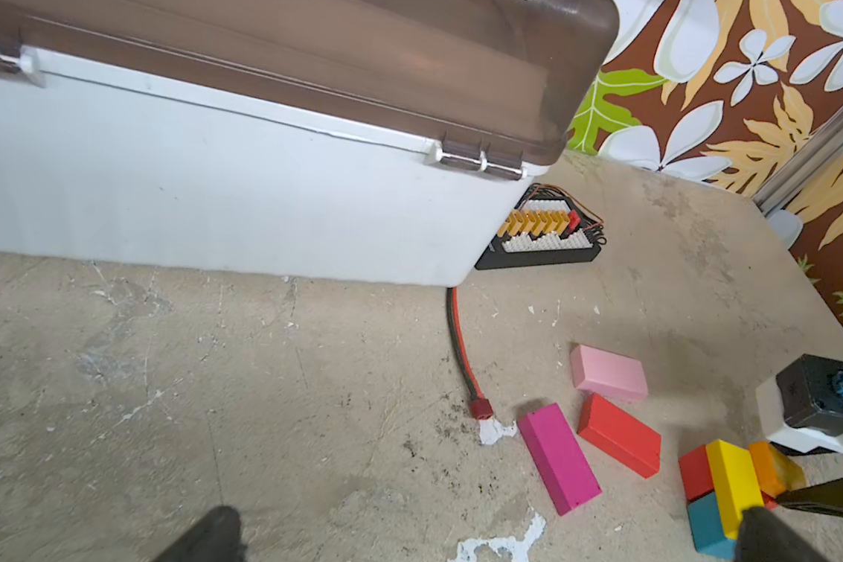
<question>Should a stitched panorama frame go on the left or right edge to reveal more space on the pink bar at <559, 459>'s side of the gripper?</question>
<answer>right</answer>
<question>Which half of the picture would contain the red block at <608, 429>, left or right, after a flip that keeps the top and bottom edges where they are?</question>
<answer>left</answer>
